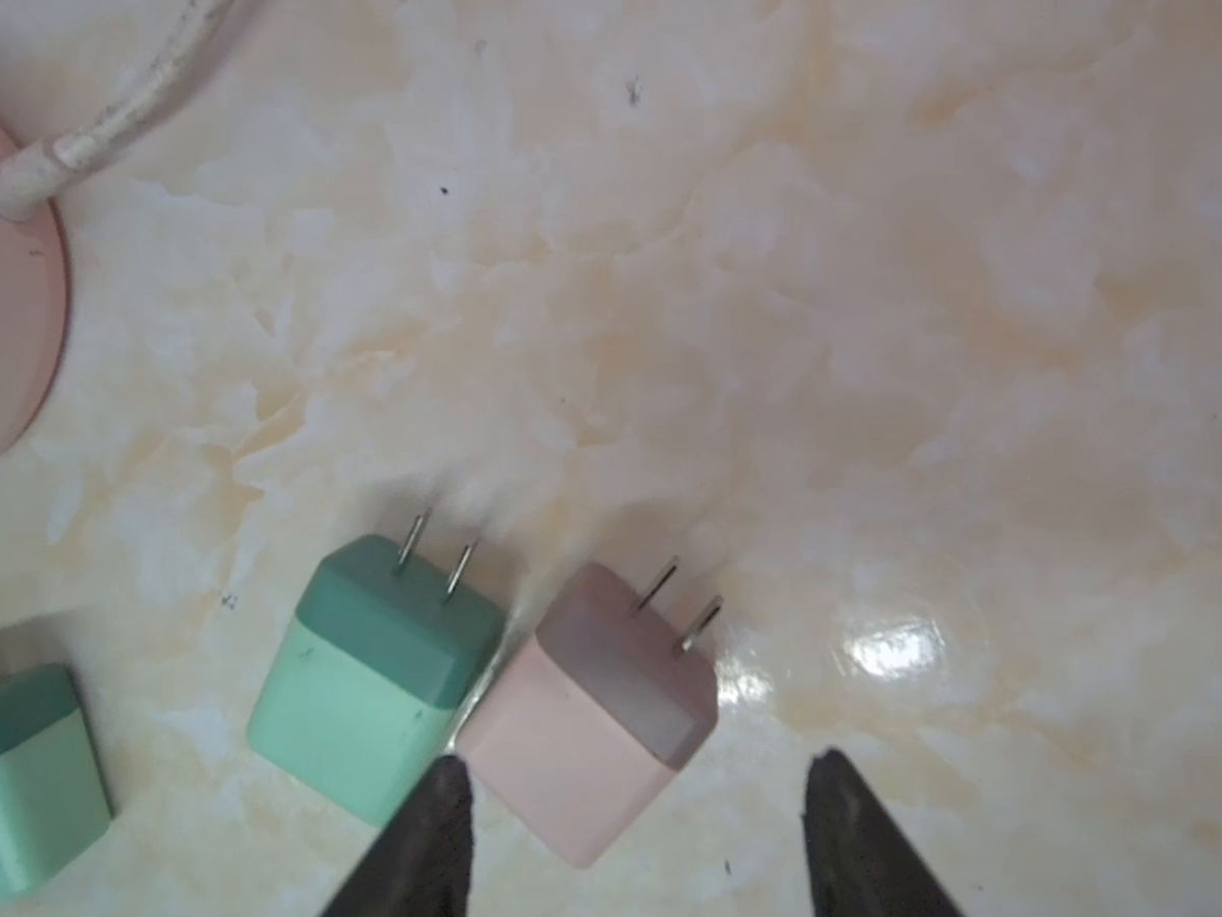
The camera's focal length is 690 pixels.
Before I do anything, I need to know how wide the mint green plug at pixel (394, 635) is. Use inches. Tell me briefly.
About 1.6 inches.
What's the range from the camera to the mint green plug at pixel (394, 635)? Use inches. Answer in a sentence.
The camera is 5.8 inches from the mint green plug at pixel (394, 635).
